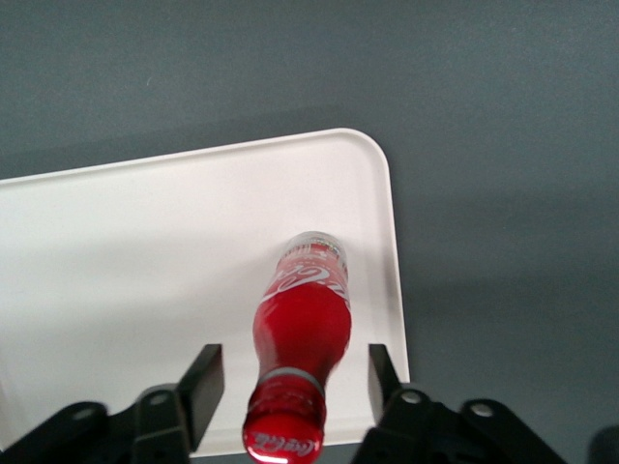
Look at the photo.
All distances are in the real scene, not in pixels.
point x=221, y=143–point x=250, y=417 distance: 21.5 centimetres.
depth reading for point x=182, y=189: 28.6 centimetres.
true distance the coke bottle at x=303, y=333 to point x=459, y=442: 6.7 centimetres.
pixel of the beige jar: No beige jar in this image.
